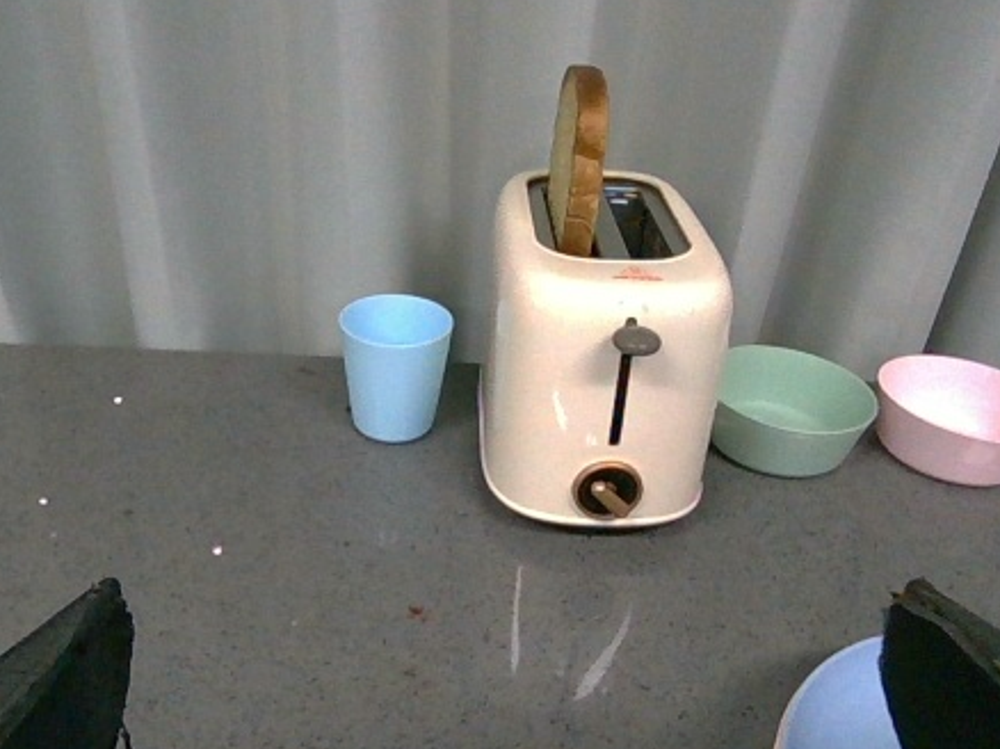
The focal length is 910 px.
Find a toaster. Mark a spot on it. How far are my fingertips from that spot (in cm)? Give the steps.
Where the fingertips would meet: at (501, 614), depth ≈ 10.2 cm
Toaster: at (608, 341), depth ≈ 48.6 cm
Ahead = object depth - fingertip depth = 48.6 - 10.2 = 38.4 cm
Right of the fingertips ≈ 9.1 cm
Down from the fingertips ≈ -6.4 cm
Straight-line distance = √(ahead² + right² + down²) = √(38.4² + 9.1² + (-6.4)²) = 40.0 cm
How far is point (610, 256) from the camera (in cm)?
53.4
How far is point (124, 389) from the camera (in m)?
0.698
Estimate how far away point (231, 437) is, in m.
0.647
